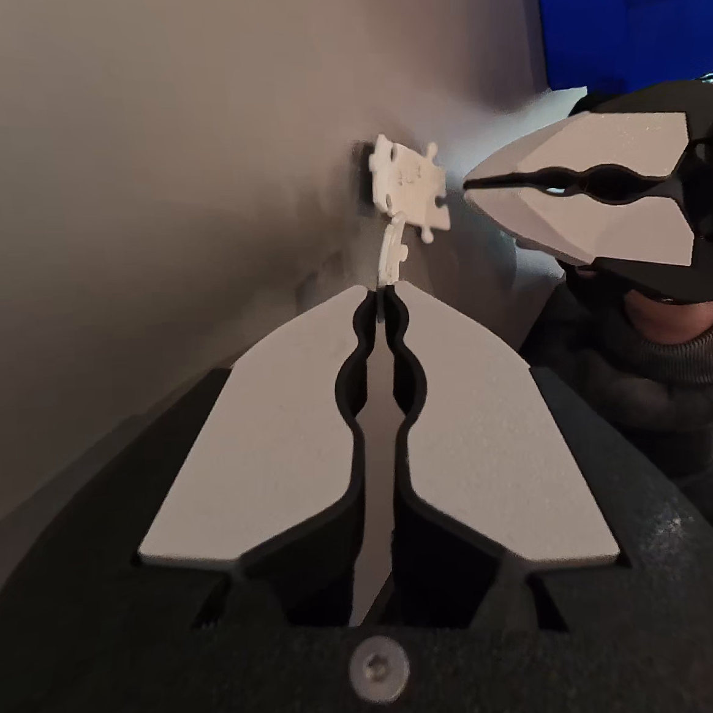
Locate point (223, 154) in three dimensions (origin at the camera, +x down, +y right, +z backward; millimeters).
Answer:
(-53, -34, -127)

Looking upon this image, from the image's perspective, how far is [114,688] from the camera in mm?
51

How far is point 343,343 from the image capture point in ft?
0.333

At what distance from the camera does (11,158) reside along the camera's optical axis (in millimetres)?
92

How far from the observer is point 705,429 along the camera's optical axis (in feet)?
1.067

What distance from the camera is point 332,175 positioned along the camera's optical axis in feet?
0.523

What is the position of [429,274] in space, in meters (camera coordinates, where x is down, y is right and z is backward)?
(-0.037, 0.033, -0.213)

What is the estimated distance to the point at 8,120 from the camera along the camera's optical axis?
0.299ft

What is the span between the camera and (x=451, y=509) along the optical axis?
0.227ft

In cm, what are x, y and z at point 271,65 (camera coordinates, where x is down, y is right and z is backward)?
(-8.2, -2.3, -13.6)

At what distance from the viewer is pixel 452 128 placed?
219 mm

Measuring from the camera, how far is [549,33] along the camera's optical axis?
29.8cm
